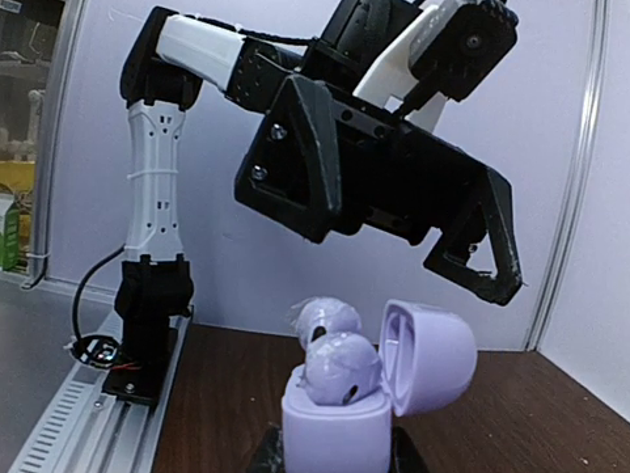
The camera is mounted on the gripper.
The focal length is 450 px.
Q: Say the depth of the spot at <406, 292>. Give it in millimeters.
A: Its depth is about 816 mm.
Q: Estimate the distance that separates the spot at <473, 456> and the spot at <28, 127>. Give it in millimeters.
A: About 1134 mm apart.
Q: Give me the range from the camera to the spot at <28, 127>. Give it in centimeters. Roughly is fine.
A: Roughly 92 cm.
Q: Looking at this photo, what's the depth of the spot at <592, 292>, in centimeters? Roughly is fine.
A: Close to 76 cm.
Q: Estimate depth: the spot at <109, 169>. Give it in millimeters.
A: Looks like 691 mm.
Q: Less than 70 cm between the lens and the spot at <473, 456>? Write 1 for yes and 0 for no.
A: 1
